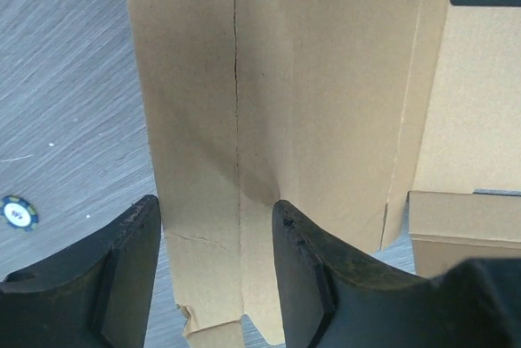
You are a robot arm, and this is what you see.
With the cardboard located at (x=288, y=28) held still, would the gripper need to move right to line up with it? Answer yes or no.
yes
In relation to the cardboard located at (x=288, y=28), is the blue poker chip right or left in the image?
left
Would 15 centimetres of travel straight ahead put the fingertips further forward than the blue poker chip? Answer yes or no.
yes
Depth from the camera, the cardboard located at (x=288, y=28) as reference: is the blue poker chip farther or closer?
farther
If someone slid the blue poker chip over to the cardboard located at (x=288, y=28), would it travel up or down in the frame?
up
